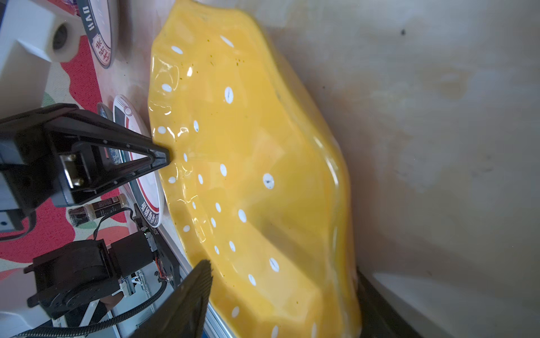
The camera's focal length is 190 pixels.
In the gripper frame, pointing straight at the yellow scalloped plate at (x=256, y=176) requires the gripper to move up.
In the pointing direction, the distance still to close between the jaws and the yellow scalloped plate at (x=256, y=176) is 3.0 centimetres.
